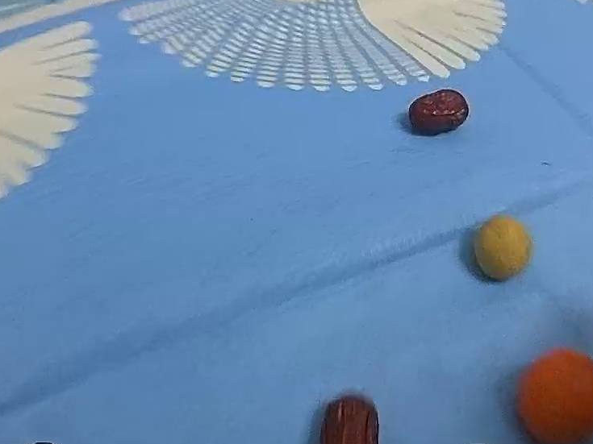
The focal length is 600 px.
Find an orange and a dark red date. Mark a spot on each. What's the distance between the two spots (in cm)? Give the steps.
Orange: at (563, 397), depth ≈ 19.5 cm
Dark red date: at (349, 437), depth ≈ 20.0 cm
Gap across the image ≈ 7.9 cm
Depth gap = 20.0 - 19.5 = 0.5 cm
Distance = √(gap across the image² + depth gap²) = √(7.9² + 0.5²) = 7.9 cm
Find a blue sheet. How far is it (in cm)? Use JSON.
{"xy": [41, 331], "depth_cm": 24.7}
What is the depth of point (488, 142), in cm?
29.3
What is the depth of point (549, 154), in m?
0.287
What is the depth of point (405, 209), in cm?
27.1
